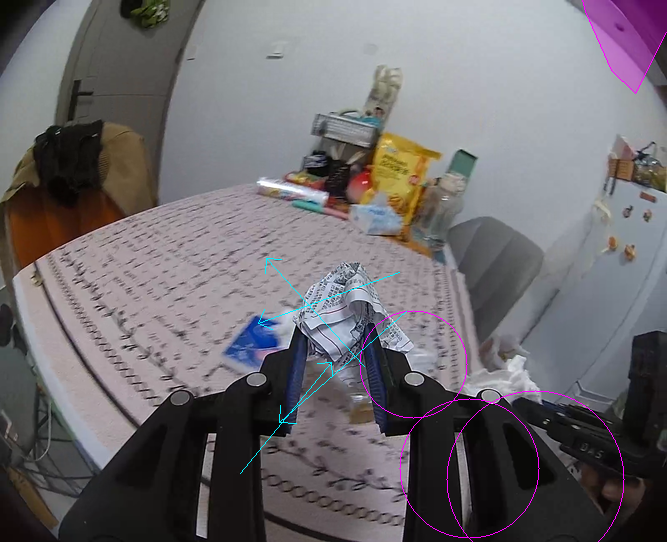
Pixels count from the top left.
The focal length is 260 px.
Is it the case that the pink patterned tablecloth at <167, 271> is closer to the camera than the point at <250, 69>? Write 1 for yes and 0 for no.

1

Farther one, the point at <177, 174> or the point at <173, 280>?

point at <177, 174>

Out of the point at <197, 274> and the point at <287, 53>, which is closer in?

point at <197, 274>

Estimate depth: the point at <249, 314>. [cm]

29.9

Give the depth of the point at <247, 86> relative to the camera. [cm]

108.7

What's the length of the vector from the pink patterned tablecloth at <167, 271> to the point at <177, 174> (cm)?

157.4

